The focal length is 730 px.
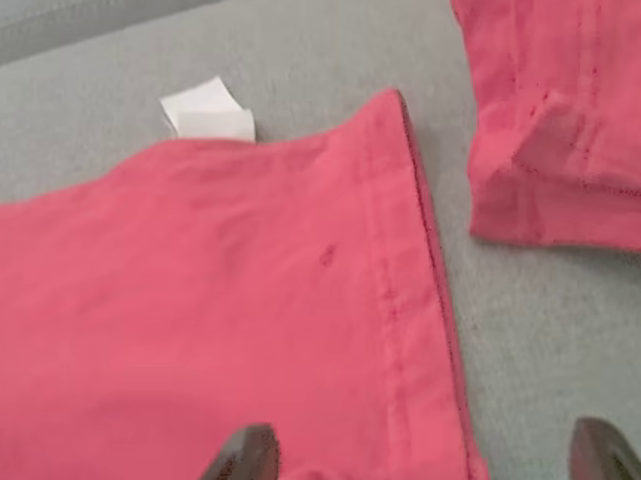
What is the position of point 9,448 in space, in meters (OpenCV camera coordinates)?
(-0.080, 0.053, 0.192)

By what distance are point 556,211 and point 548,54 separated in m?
0.04

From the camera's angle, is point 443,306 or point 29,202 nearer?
point 443,306

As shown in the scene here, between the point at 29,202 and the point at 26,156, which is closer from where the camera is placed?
the point at 29,202

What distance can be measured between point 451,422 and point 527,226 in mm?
64

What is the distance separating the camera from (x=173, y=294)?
0.22m

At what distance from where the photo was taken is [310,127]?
0.27 meters

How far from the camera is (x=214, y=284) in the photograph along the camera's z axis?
220 millimetres

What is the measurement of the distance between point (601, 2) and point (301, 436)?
13.8cm

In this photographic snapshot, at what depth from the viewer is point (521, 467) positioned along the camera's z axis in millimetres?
157

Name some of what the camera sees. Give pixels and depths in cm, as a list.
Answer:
- red hem (424, 281): 19.7 cm

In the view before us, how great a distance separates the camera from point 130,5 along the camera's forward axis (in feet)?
1.92

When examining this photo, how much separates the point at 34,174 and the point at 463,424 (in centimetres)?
20.3

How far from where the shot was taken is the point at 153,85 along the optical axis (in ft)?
1.09

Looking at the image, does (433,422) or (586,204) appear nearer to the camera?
(433,422)

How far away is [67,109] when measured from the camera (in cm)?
33.8

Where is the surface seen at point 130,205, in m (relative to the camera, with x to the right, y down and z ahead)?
(-0.061, -0.010, 0.255)

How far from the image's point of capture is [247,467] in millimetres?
95
